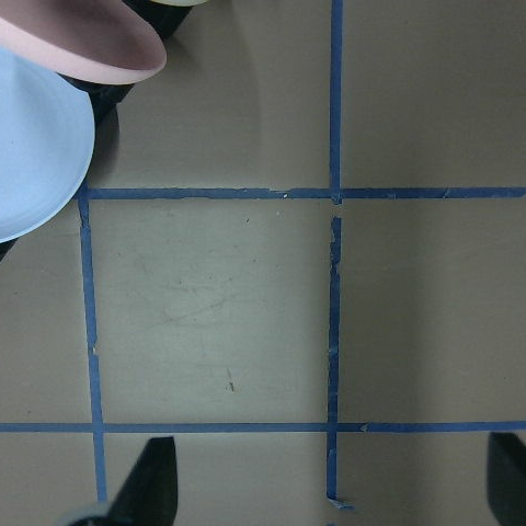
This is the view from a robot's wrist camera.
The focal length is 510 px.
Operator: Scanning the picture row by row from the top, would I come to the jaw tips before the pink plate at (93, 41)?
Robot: no
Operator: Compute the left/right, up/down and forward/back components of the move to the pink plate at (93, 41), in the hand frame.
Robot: left: 15.5 cm, up: 19.5 cm and forward: 23.0 cm
